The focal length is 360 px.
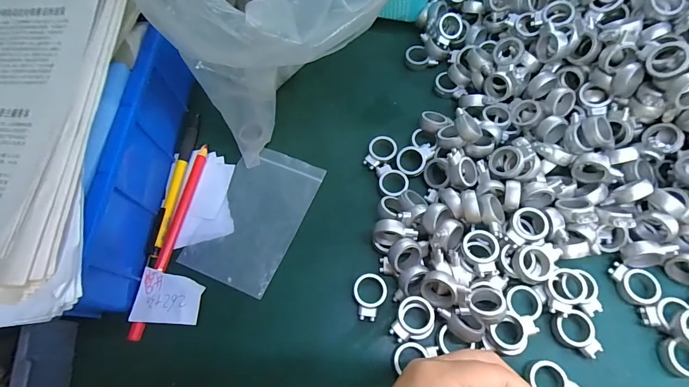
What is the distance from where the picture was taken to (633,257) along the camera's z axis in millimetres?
273

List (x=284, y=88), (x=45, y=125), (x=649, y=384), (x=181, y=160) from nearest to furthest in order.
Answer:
(x=45, y=125) → (x=649, y=384) → (x=181, y=160) → (x=284, y=88)

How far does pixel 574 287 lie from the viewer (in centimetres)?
26.6

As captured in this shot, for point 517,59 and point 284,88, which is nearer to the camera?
point 517,59

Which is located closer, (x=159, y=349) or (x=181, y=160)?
(x=159, y=349)

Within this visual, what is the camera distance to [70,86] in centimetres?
21.8

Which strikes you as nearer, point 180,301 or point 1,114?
point 1,114

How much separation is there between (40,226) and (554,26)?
15.89 inches

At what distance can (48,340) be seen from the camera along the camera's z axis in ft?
0.789

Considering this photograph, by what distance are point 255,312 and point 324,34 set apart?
0.688 feet

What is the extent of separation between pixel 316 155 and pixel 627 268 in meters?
0.268

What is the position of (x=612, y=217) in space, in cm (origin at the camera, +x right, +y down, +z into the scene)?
(20.3, 1.8, 26.9)

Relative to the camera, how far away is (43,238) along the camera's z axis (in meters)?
0.194

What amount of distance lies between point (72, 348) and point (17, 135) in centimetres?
16.0

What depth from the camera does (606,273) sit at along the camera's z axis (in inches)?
10.94

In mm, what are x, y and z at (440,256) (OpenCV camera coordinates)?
(72, 47, 265)

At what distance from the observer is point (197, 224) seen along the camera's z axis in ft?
0.997

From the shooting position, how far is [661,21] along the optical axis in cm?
28.2

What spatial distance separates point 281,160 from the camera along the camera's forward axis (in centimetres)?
32.8

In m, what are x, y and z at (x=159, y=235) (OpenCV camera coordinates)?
(-0.154, 0.035, 0.295)

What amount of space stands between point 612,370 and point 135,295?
357mm

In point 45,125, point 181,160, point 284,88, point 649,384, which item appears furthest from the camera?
point 284,88

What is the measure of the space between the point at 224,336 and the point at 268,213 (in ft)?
0.338
